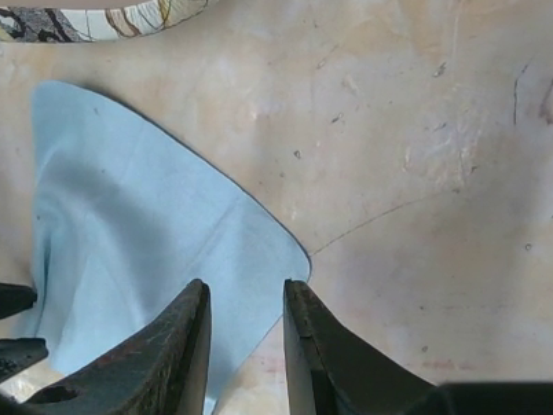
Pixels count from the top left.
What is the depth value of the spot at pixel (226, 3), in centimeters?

18.2 centimeters

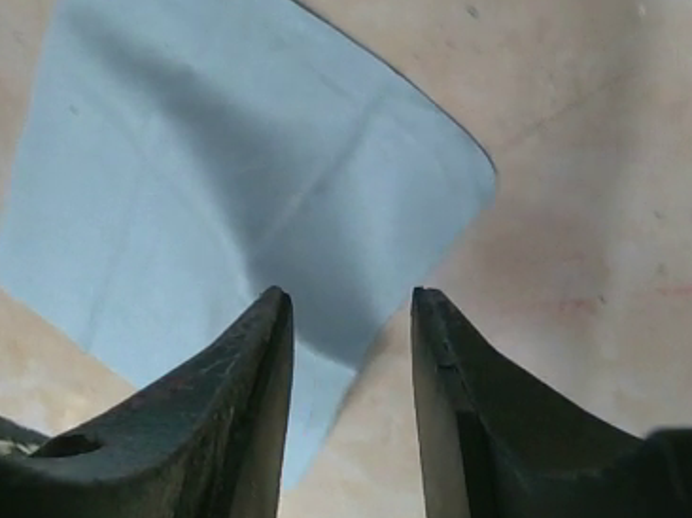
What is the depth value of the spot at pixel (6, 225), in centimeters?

24.6 centimeters

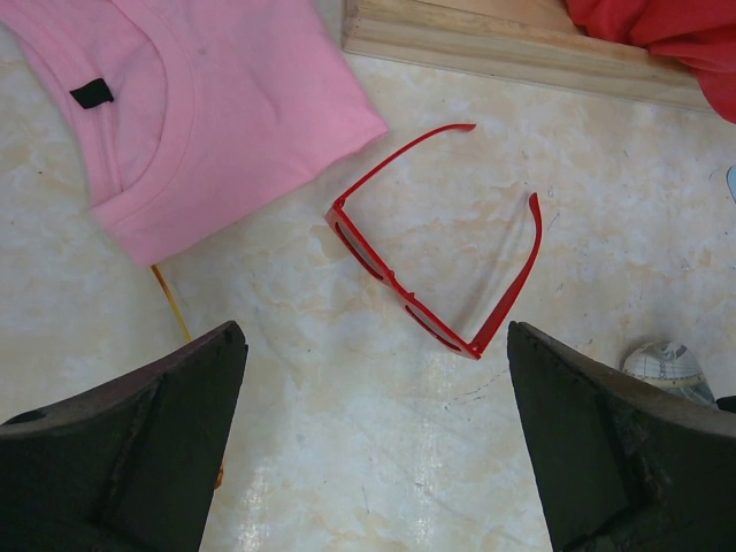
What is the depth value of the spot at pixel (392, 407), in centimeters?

32.9 centimeters

